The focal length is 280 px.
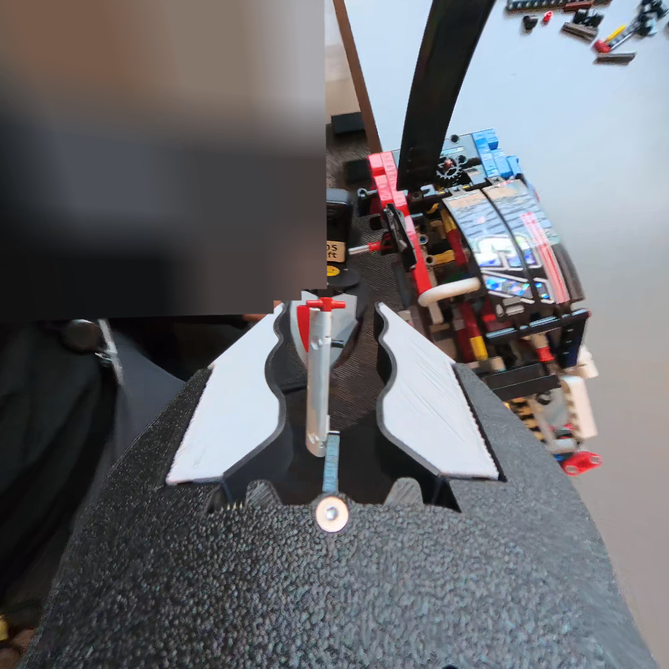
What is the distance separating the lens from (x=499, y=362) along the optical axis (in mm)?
173

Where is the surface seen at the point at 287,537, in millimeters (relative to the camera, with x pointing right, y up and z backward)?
(-8, -35, -48)

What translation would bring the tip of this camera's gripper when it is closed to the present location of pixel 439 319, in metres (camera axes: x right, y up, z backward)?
(0.078, -0.003, -0.055)

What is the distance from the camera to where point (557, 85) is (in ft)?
0.837

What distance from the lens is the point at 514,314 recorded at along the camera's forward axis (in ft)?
0.493

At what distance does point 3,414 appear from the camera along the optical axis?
212 millimetres

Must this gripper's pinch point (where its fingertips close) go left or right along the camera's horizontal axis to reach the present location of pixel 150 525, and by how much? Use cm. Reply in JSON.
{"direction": "left", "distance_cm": 3.4}

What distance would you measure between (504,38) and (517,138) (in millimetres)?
107

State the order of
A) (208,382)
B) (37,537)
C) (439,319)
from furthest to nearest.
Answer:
(37,537) > (439,319) > (208,382)

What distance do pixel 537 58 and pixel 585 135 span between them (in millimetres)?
89

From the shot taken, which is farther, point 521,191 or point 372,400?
point 372,400

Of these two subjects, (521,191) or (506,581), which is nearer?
(506,581)

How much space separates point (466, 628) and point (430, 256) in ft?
0.636

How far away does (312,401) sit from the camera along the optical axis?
18.2 centimetres

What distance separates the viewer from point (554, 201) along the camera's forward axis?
0.776ft

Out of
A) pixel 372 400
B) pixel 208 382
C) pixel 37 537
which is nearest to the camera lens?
pixel 208 382

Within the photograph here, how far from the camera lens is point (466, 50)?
112mm

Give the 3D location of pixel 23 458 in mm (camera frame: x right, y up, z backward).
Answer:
(-243, -97, -219)

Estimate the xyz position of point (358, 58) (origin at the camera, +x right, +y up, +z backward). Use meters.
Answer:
(0.022, 0.257, -0.261)

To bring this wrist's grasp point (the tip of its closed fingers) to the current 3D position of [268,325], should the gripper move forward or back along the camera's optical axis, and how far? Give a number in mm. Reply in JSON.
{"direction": "back", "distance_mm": 37}

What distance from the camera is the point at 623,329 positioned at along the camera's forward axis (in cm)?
21.8

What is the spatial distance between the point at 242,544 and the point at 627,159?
1.250 feet

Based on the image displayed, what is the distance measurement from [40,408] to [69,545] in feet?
0.414

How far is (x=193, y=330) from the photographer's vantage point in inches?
18.15

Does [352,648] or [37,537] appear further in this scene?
[37,537]

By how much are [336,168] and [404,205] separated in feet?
3.124

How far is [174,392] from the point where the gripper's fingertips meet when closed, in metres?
0.332
